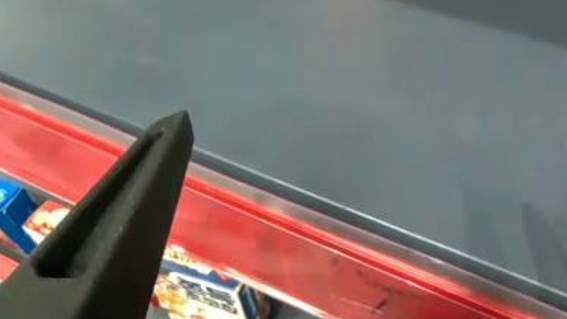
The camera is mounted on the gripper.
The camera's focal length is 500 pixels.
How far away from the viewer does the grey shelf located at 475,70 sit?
I'd say 22.6 cm.
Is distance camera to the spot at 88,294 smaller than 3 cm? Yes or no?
No
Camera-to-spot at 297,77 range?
Looks like 22.8 cm.
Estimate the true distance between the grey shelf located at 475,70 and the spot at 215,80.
That's roughly 12.0 cm.
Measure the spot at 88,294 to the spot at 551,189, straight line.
roughly 16.9 cm
